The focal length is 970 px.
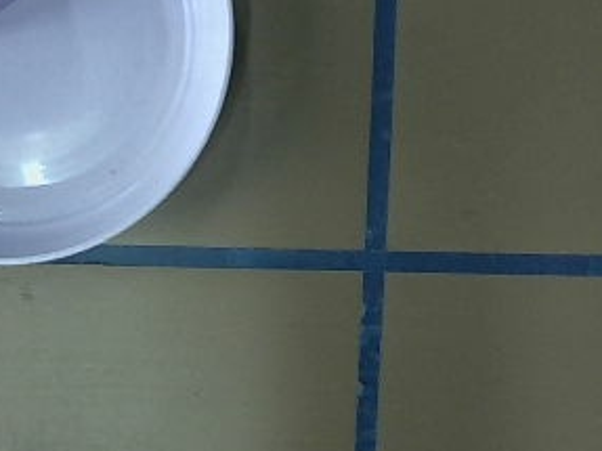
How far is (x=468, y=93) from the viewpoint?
0.439m

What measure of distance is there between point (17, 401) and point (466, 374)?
0.681 ft

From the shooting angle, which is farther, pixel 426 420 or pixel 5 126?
pixel 426 420

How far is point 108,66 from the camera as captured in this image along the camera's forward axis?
42.4cm

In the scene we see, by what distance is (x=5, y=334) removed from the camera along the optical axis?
44.2 centimetres

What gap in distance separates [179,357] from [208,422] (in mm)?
34

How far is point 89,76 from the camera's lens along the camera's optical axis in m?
0.424

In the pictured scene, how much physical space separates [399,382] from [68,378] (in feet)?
0.502

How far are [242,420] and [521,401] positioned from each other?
129 mm

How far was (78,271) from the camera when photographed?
1.443 ft

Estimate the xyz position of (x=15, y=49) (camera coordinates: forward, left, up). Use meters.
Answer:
(0.421, 0.127, 0.078)

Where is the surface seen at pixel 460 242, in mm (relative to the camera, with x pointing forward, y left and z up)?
(448, -72, -7)

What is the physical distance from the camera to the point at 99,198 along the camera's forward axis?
1.396 ft

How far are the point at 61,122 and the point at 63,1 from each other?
0.054 metres

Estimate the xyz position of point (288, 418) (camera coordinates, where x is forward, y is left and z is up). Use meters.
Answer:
(0.455, 0.006, -0.089)

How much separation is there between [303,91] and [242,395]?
14.3 cm

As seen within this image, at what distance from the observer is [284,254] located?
444mm

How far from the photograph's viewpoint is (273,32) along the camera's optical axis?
43.0cm

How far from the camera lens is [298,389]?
0.453m

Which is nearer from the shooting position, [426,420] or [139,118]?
[139,118]
